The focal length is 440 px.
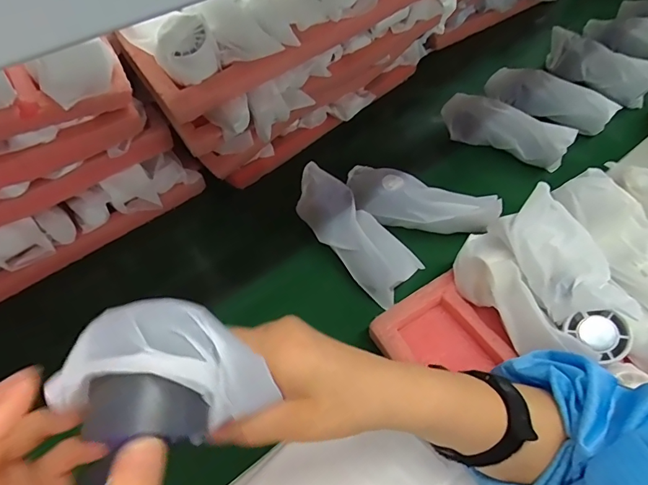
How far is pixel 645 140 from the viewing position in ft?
2.423

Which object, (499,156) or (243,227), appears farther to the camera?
(243,227)

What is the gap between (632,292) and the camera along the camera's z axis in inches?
17.15

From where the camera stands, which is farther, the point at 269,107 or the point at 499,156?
the point at 499,156

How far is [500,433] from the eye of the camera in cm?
29.6

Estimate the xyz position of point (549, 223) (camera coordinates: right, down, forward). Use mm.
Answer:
(225, -19, 438)

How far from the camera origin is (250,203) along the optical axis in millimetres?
774

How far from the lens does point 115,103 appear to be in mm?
464

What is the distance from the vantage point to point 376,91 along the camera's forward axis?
79.6cm

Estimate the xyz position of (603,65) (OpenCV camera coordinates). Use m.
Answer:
(0.462, -0.293, 0.723)

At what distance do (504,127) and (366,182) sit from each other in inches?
9.14

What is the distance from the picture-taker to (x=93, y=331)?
0.192 m

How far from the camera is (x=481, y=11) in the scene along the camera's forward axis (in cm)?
85.1

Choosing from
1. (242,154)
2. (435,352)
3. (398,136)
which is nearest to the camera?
(435,352)

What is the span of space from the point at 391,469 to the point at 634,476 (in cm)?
17.6

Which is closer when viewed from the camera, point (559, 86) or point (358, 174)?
point (358, 174)

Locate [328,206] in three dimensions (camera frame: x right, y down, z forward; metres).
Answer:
(0.006, -0.045, 0.550)

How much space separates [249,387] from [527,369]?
0.824 ft

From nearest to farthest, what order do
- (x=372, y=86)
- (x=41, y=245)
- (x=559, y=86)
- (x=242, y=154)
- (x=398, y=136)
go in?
1. (x=41, y=245)
2. (x=242, y=154)
3. (x=559, y=86)
4. (x=372, y=86)
5. (x=398, y=136)

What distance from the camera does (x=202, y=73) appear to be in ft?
1.550

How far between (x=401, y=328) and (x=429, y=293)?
0.052 m

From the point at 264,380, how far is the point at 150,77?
385 millimetres

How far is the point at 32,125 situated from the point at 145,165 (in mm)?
168
